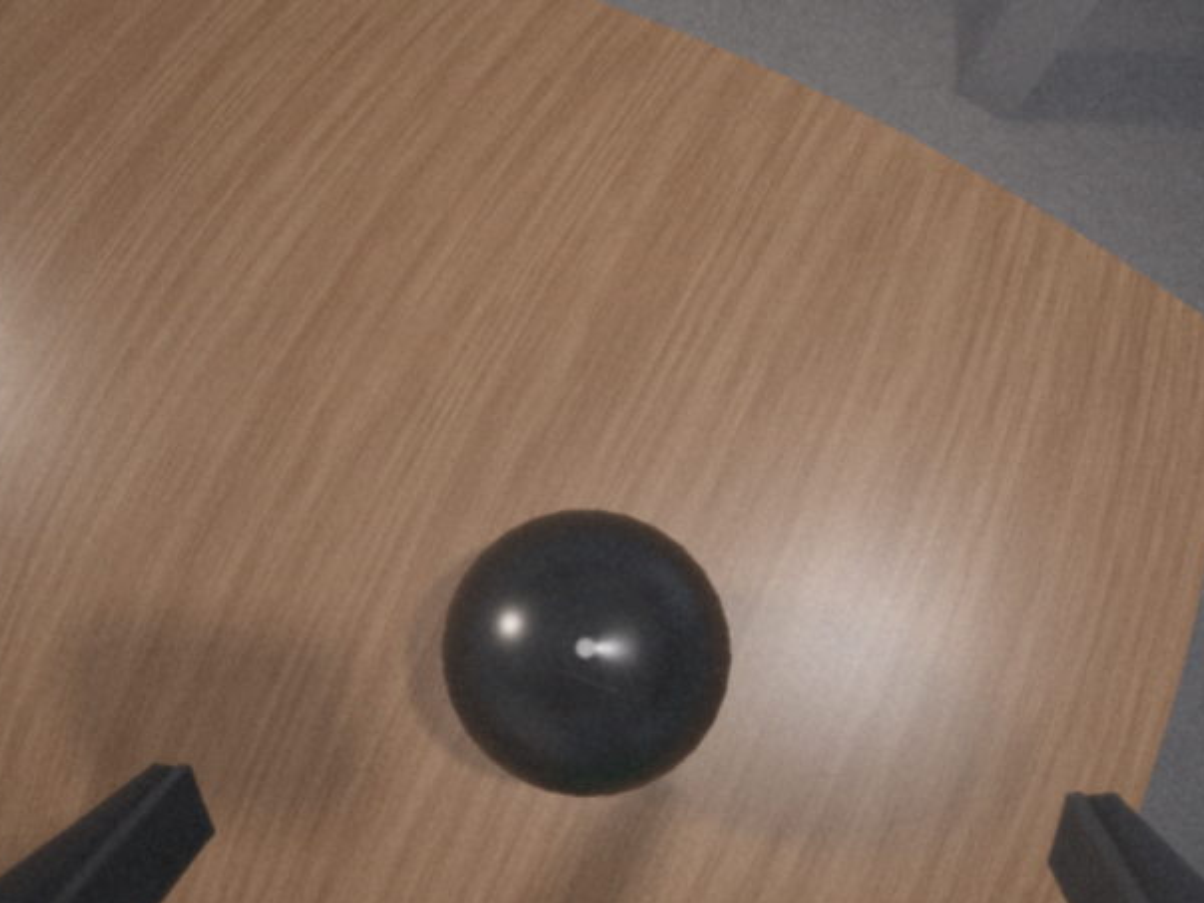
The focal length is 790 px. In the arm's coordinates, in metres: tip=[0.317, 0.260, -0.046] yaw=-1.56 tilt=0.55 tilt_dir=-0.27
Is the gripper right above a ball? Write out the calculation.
Ball: pixel (587, 652)
Spot straight below the gripper: (594, 784)
Error right in the image ~ -0.001 m
Error up in the image ~ 0.024 m
Image right, in the arm's axes = (cos(yaw), sin(yaw)) = (cos(-1.56), sin(-1.56)) = (0.011, -1.000)
Image up, in the arm's axes = (-sin(yaw), cos(yaw)) = (1.000, 0.011)
Move = error right * image right + error up * image up = -0.001 * (0.011, -1.000) + 0.024 * (1.000, 0.011) = (0.024, 0.001) m
Target = tip + move = (0.317, 0.260) + (0.024, 0.001) = (0.341, 0.261) m
Length of the move = sqrt(0.024**2 + 0.001**2) = 0.024 m
Lined up (within 0.02 m)? 0.024 >= 0.02, so no
